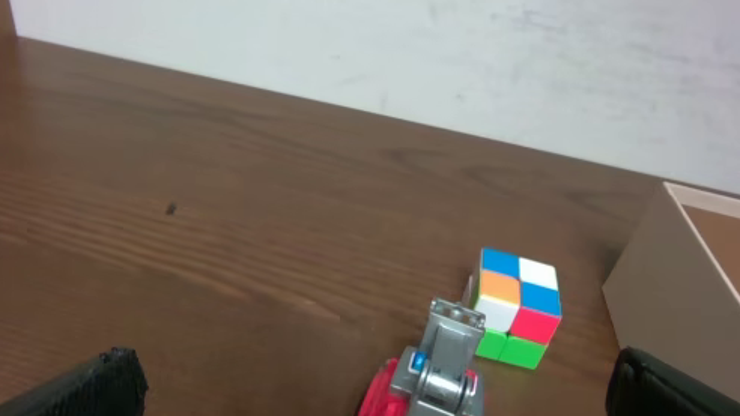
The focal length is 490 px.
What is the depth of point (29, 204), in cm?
36.4
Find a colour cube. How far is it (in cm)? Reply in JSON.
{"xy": [512, 284], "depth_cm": 29.7}
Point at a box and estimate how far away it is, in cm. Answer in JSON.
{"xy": [727, 283], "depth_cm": 24.6}
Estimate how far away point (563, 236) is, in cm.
44.7
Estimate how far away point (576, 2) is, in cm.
51.3
